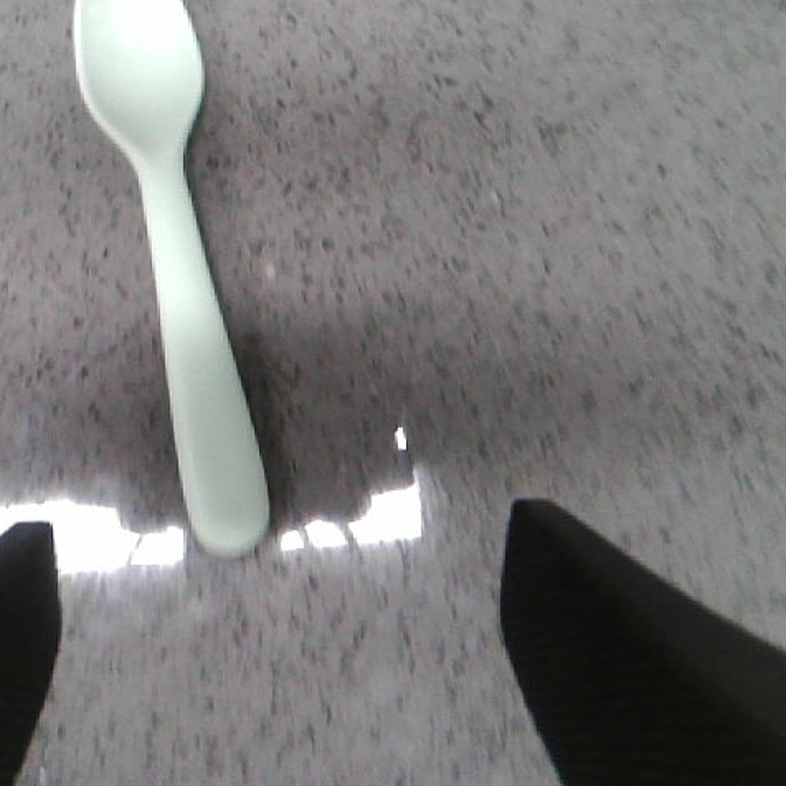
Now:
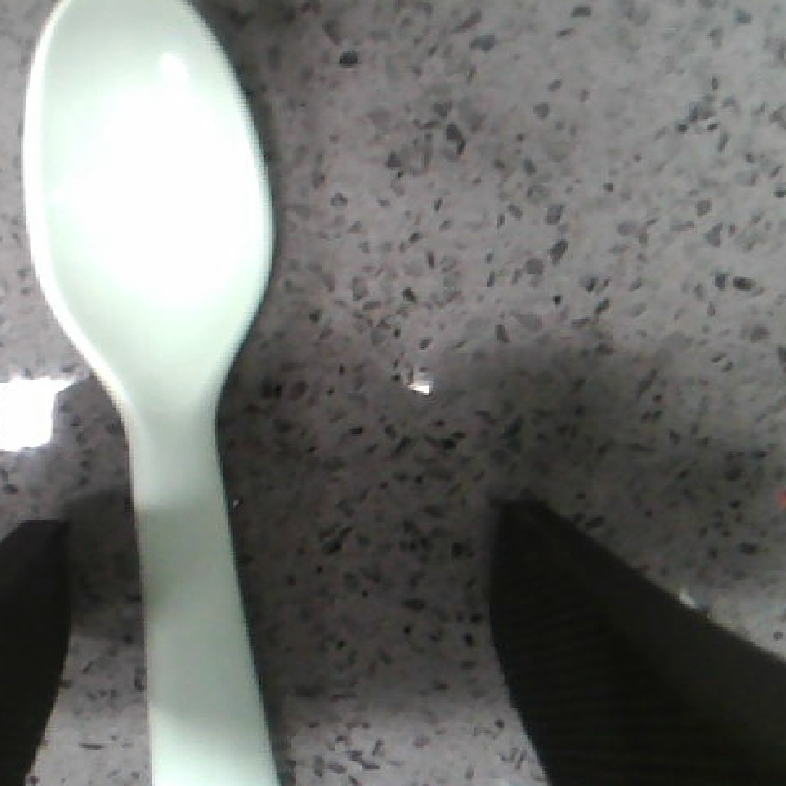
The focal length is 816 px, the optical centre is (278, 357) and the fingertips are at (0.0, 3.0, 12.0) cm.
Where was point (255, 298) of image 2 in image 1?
[197, 92]
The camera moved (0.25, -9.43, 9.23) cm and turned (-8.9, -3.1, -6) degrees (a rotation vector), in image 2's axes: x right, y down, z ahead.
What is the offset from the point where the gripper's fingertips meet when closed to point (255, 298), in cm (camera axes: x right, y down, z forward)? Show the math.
In image 1: (197, 92)
Lens distortion: small
Without the rotation = (197, 92) rotated by (8.9, 3.1, 6) degrees = (274, -61)
Disparity in y = -61 - 298 = -359 px
Pixels from centre = -61 - 357 = -418 px
Depth = (focal length · move down - pixels from centre · move ahead) / disparity = (816 · (-9.43) - (-418) · 9.23) / (-359) = (-7694.88 - (-3858.14)) / (-359) = -3836.74 / (-359) = 10.7 cm
Right of the camera = (x - centre x) · depth / focal length = (255 - 278) · 10.7 / 816 = -0.3 cm
Down from the camera = (y - centre y) · depth / focal length = (298 - 357) · 10.7 / 816 = -0.8 cm
Offset = (right, down, depth) - fingertips = (-0.3, -0.8, 10.7) - (0.0, 3.0, 12.0) = (-0.3, -3.8, -1.3) cm
If I closed now, would that point be between the fingertips? no
